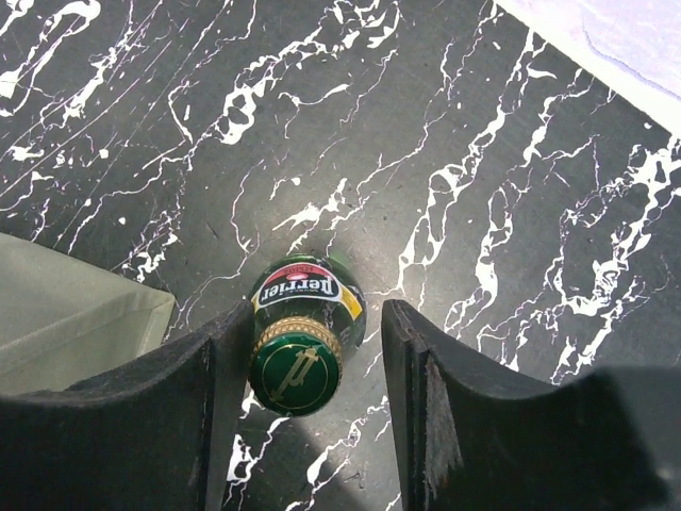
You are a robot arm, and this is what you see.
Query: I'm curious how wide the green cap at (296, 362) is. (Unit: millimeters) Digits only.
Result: 27
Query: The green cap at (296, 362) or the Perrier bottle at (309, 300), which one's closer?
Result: green cap
